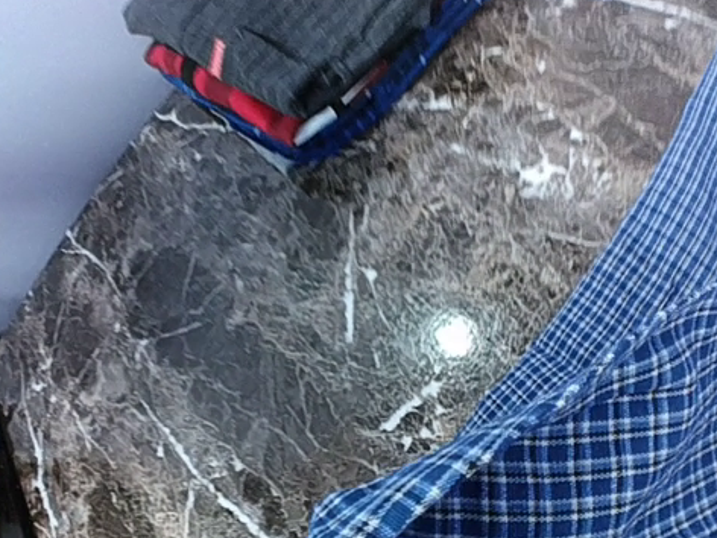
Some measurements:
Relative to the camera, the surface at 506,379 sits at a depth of 22.7 centimetres.
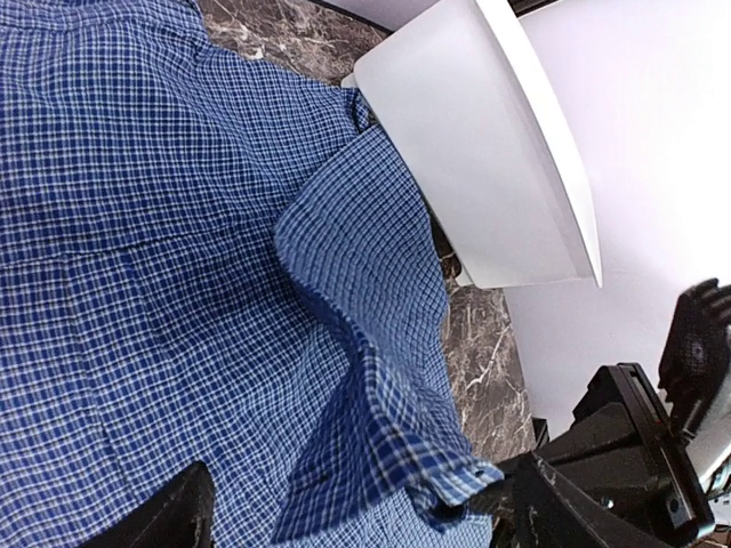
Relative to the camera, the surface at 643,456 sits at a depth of 11.8 centimetres.
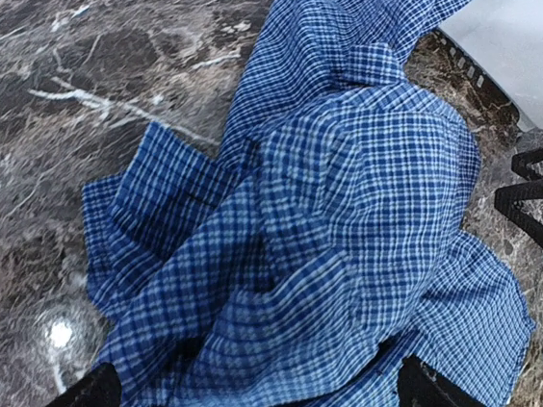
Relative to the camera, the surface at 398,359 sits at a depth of 17.6 centimetres.
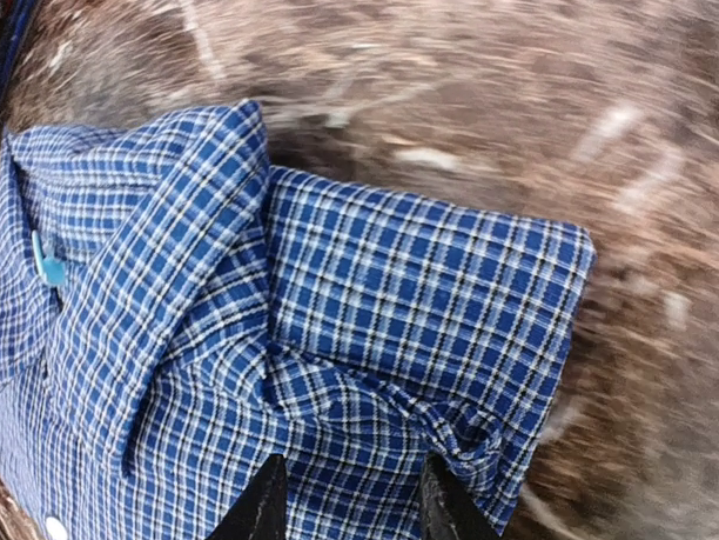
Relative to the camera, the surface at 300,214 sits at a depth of 10.1 centimetres.
